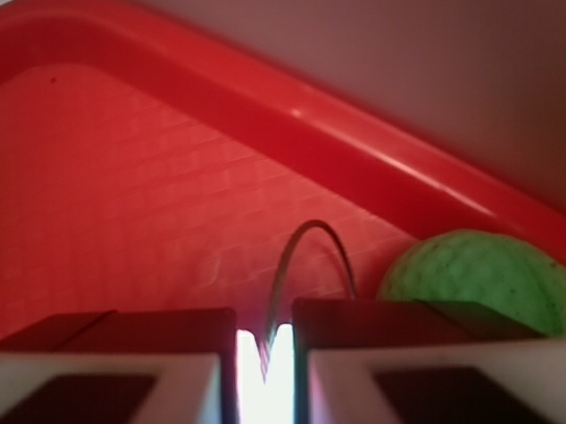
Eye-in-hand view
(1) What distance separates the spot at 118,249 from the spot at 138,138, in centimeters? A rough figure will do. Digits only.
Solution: 3
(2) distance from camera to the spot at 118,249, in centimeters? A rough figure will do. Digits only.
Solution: 9
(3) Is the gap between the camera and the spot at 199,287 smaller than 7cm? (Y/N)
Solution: N.
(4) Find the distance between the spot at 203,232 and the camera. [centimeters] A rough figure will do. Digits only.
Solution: 9
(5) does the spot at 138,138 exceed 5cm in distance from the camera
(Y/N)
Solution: Y.
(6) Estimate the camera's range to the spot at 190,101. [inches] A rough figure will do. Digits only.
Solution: 4
